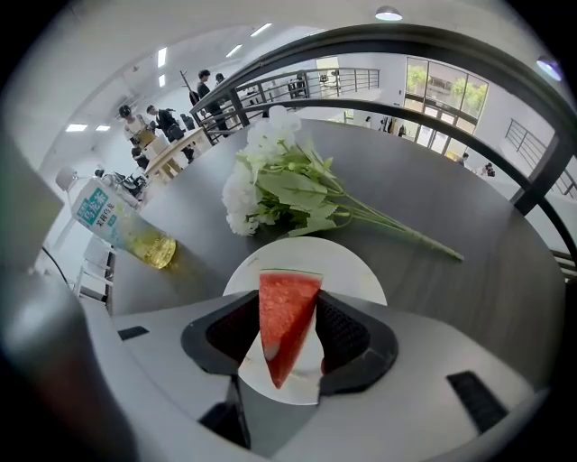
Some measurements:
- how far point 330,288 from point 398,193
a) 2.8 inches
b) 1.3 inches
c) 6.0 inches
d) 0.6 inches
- c)
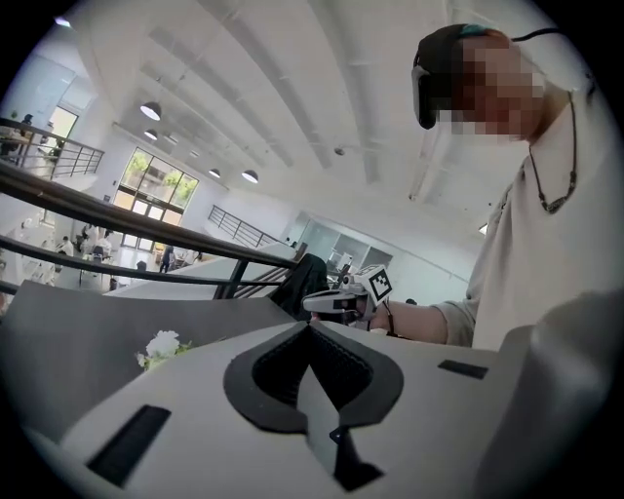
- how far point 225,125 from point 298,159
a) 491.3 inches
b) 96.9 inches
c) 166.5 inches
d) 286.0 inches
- b)
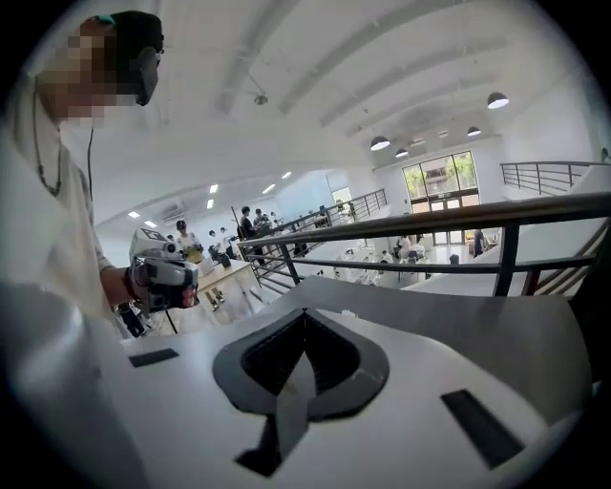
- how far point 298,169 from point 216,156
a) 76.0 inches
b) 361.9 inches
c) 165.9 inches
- a)
